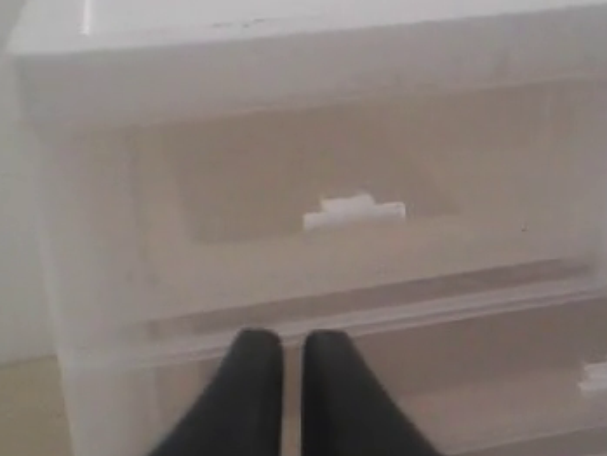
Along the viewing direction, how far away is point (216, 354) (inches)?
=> 10.6 in.
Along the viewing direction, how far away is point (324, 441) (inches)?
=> 3.5 in.
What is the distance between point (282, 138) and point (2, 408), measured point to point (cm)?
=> 33.0 cm.
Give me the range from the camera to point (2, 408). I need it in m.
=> 0.501 m.
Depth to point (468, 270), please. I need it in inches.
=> 10.8 in.
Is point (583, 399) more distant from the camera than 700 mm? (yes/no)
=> No.
